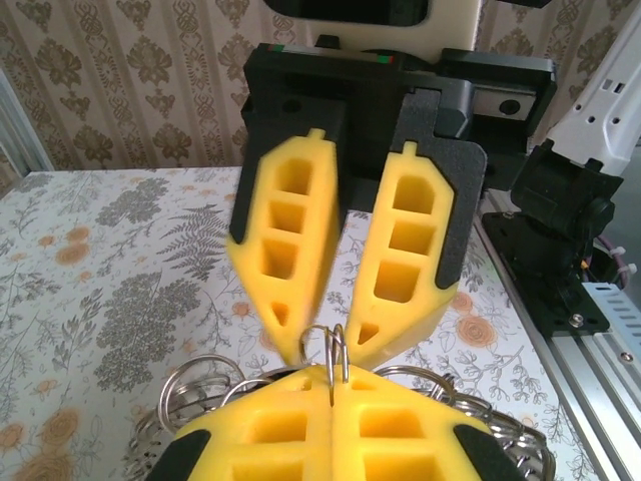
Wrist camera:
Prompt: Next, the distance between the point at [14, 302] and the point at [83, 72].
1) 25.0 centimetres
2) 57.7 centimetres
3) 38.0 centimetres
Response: 3

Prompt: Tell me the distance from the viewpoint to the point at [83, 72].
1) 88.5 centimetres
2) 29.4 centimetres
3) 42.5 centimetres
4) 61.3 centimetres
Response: 4

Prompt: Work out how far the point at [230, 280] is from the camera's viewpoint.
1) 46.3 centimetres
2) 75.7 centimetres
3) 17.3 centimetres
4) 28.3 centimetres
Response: 1

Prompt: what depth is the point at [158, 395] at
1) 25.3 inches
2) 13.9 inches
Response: 2

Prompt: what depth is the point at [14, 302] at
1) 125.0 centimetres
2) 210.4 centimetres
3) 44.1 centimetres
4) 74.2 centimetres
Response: 3

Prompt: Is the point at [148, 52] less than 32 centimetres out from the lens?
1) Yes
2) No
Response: 2

